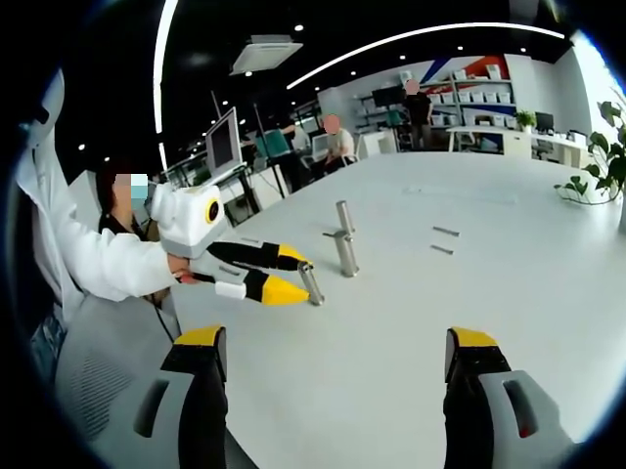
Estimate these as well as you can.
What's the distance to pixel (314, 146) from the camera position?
Maybe 337.8 cm.
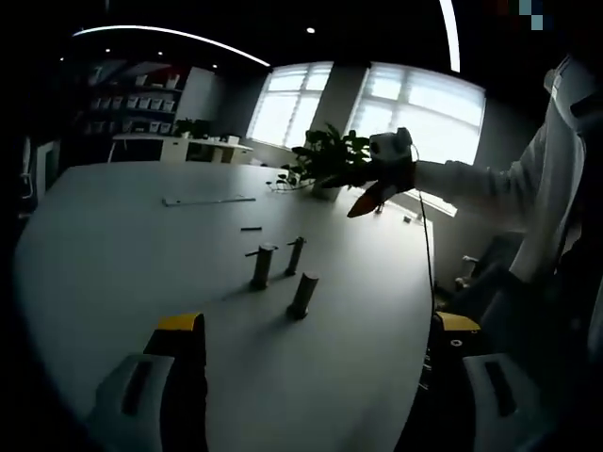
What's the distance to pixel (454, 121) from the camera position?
Maybe 176.9 cm.
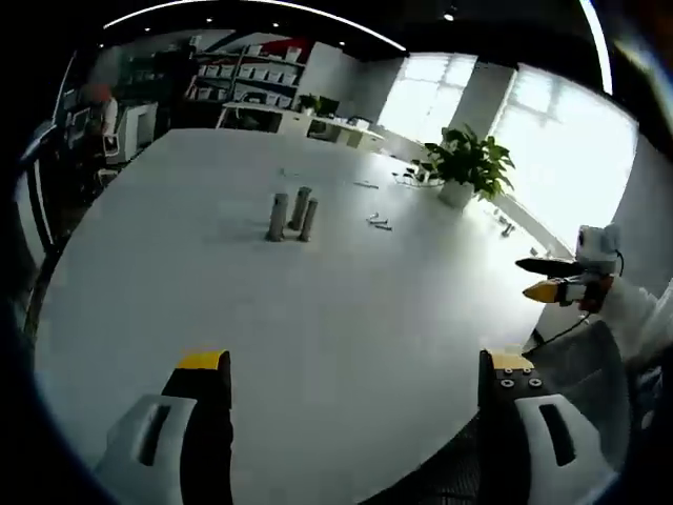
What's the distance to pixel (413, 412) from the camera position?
Maybe 16.4 cm.
